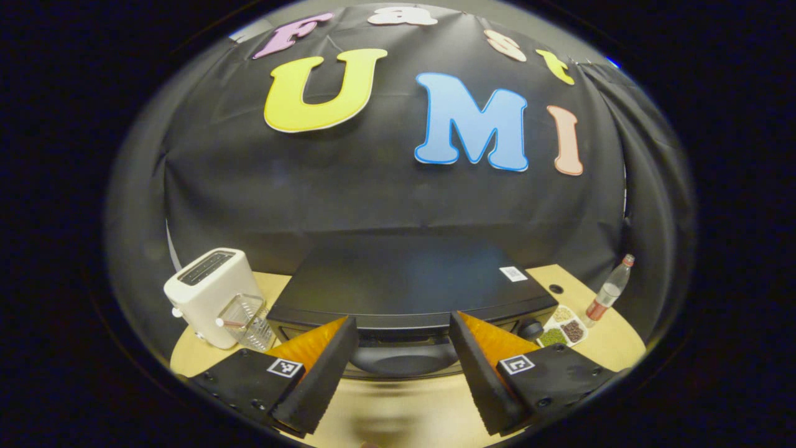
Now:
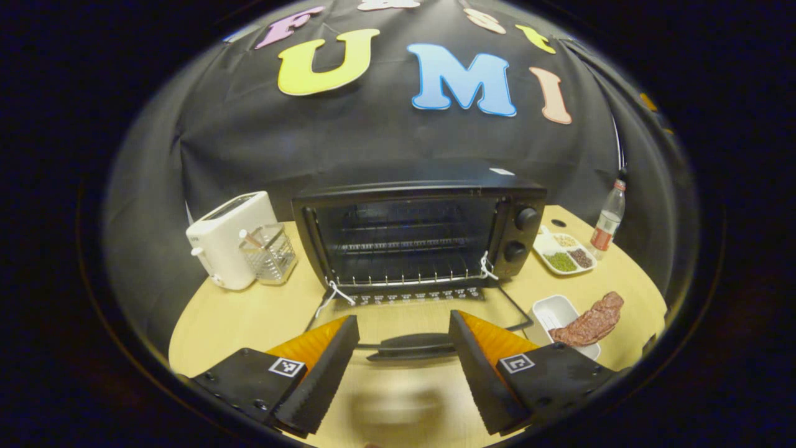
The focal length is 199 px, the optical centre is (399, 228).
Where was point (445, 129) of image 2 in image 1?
[449, 189]
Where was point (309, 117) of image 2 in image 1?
[295, 162]
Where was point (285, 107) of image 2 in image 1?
[271, 145]
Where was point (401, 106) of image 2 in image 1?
[401, 157]
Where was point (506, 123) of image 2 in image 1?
[516, 180]
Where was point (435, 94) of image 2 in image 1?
[442, 144]
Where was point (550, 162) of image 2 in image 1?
[554, 220]
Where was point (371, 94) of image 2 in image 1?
[369, 139]
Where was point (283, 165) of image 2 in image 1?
[265, 214]
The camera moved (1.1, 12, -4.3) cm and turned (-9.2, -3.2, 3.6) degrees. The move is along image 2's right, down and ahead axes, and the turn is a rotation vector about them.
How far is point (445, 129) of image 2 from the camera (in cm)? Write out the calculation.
Same point in image 1: (449, 189)
Lens distortion: too large to triangulate
Depth ≈ 47.5 cm
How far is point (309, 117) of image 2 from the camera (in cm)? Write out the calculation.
Same point in image 1: (295, 162)
Lens distortion: too large to triangulate
Depth ≈ 42.1 cm
